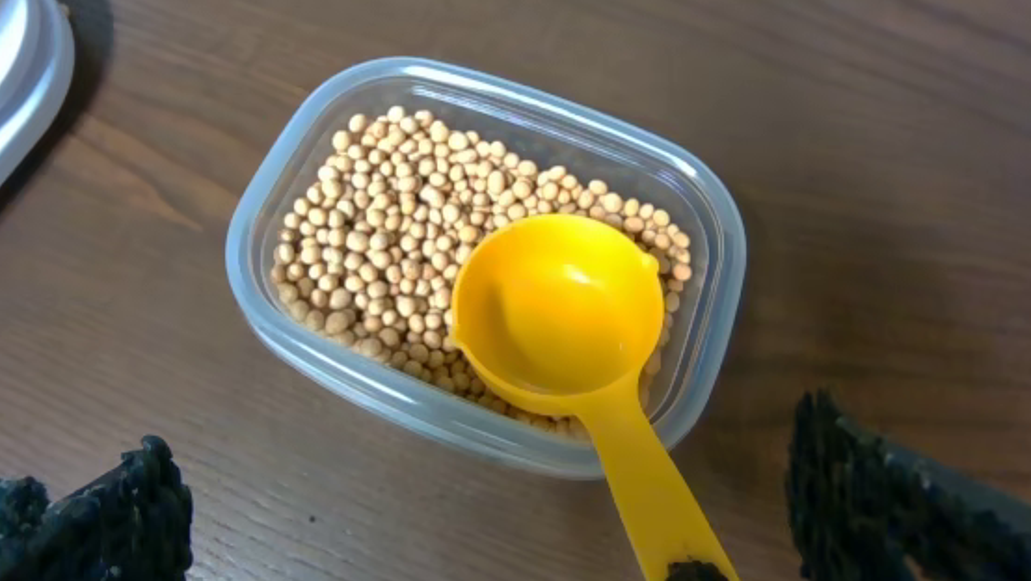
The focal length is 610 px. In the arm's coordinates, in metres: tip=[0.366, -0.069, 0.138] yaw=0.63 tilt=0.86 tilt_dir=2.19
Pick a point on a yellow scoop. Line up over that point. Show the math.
Yellow scoop: at (559, 306)
Going straight down, the gripper lands at: (461, 521)
Gap right in the picture ≈ 0.034 m
Gap up in the picture ≈ 0.069 m
Picture right, in the arm's axes = (cos(yaw), sin(yaw)) = (cos(0.63), sin(0.63)) = (0.808, 0.589)
Picture up, in the arm's axes = (-sin(yaw), cos(yaw)) = (-0.589, 0.808)
Move = gap right * picture right + gap up * picture up = 0.034 * (0.808, 0.589) + 0.069 * (-0.589, 0.808) = (-0.013, 0.076) m
Target = tip + move = (0.366, -0.069) + (-0.013, 0.076) = (0.353, 0.007) m
Distance to move = sqrt((-0.013)^2 + 0.076^2) = 0.077 m
Lined up before moving (within 0.02 m)? 0.077 >= 0.02, so no
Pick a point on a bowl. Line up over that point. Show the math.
Bowl: at (559, 133)
Going straight down, the gripper lands at: (461, 521)
Gap right in the picture ≈ 0.034 m
Gap up in the picture ≈ 0.128 m
Picture right, in the arm's axes = (cos(yaw), sin(yaw)) = (cos(0.63), sin(0.63)) = (0.808, 0.589)
Picture up, in the arm's axes = (-sin(yaw), cos(yaw)) = (-0.589, 0.808)
Move = gap right * picture right + gap up * picture up = 0.034 * (0.808, 0.589) + 0.128 * (-0.589, 0.808) = (-0.048, 0.123) m
Target = tip + move = (0.366, -0.069) + (-0.048, 0.123) = (0.318, 0.054) m
Distance to move = sqrt((-0.048)^2 + 0.123^2) = 0.132 m
Lined up before moving (within 0.02 m)? 0.132 >= 0.02, so no
